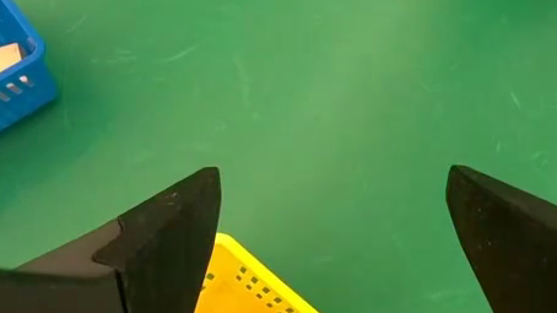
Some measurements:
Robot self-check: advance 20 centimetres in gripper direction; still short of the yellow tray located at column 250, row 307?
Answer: no
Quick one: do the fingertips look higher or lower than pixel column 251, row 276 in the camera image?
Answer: higher
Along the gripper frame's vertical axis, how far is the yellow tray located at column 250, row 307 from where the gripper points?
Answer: 11.2 centimetres down
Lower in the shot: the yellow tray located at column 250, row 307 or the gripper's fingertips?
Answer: the yellow tray located at column 250, row 307
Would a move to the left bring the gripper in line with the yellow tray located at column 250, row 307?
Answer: yes
